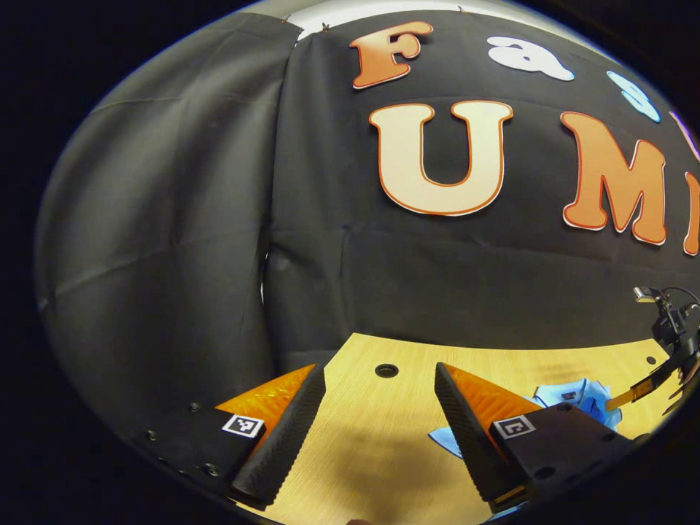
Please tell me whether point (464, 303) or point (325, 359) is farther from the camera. Point (325, 359) is the farther one.
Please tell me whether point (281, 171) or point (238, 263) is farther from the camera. Point (281, 171) is the farther one.
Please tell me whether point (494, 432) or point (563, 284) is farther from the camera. Point (563, 284) is the farther one.
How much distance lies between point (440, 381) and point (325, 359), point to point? Around 56.6 cm, point to point.
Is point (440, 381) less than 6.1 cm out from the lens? no
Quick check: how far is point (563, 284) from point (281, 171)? My estimate is 76.8 cm.
